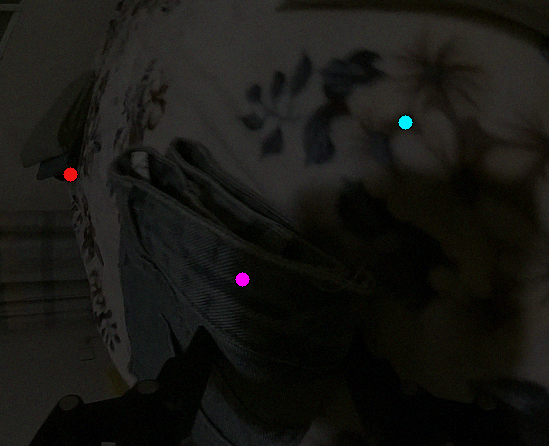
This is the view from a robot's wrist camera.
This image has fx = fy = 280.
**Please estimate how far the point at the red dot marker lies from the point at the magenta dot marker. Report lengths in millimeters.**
958 millimetres

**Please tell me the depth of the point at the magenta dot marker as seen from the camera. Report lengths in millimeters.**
102 millimetres

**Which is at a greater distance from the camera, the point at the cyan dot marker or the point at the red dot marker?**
The point at the red dot marker

